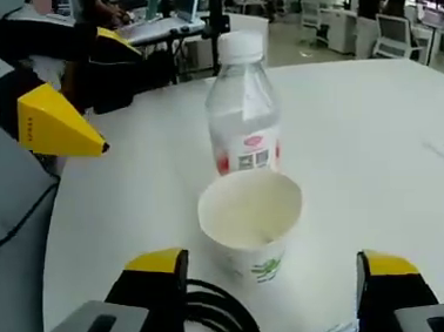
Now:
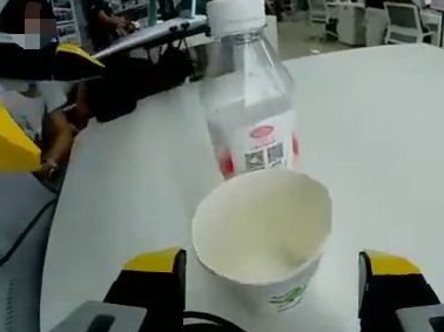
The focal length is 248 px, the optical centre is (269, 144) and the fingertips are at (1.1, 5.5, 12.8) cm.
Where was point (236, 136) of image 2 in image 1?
[233, 142]
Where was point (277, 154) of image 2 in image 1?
[263, 158]
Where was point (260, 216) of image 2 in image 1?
[247, 204]
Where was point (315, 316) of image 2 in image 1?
[286, 288]
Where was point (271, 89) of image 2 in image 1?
[264, 108]
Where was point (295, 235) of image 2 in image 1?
[273, 221]
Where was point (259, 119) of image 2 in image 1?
[252, 130]
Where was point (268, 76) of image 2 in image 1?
[262, 98]
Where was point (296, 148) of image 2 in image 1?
[278, 153]
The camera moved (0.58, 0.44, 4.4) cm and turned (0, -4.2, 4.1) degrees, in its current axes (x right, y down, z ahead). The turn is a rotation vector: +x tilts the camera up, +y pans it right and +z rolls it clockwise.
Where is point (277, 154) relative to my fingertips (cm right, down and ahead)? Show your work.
Same point in image 1: (263, 158)
Lens distortion: small
Without the rotation = (263, 158) rotated by (0, 4.2, -4.1) degrees = (282, 158)
Parallax in x = 282 - 277 = 5 px, too small to triangulate
Depth by eye ≈ 14.7 cm
Right of the camera = (x - centre x) · depth / focal length = (277 - 269) · 14.7 / 248 = 0.5 cm
Down from the camera = (y - centre y) · depth / focal length = (154 - 144) · 14.7 / 248 = 0.6 cm
From the fingertips = (right, down, depth) - fingertips = (0.5, 0.6, 14.7) - (1.1, 5.5, 12.8) = (-0.6, -4.9, 1.9) cm
Between the fingers? no
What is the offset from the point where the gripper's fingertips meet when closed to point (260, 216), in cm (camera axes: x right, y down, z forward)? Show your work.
Same point in image 1: (247, 204)
Lens distortion: small
Without the rotation = (247, 204) rotated by (0, 4.2, -4.1) degrees = (270, 205)
Parallax in y = 205 - 216 = -11 px
Pixels from centre = 205 - 144 = 61 px
Depth = (focal length · move down - pixels from centre · move ahead) / parallax = (248 · 0.44 - 61 · 4.4) / (-11) = (109.12 - 268.4) / (-11) = -159.28 / (-11) = 14.5 cm
Right of the camera = (x - centre x) · depth / focal length = (260 - 269) · 14.5 / 248 = -0.5 cm
Down from the camera = (y - centre y) · depth / focal length = (216 - 144) · 14.5 / 248 = 4.2 cm
From the fingertips = (right, down, depth) - fingertips = (-0.5, 4.2, 14.5) - (1.1, 5.5, 12.8) = (-1.6, -1.3, 1.7) cm
Between the fingers? no
